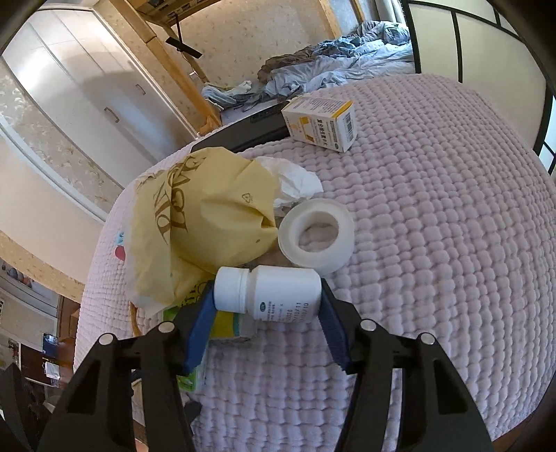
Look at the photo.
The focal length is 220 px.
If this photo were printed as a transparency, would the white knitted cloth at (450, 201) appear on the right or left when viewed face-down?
left

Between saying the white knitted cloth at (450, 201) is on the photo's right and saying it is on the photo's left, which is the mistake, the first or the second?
the second

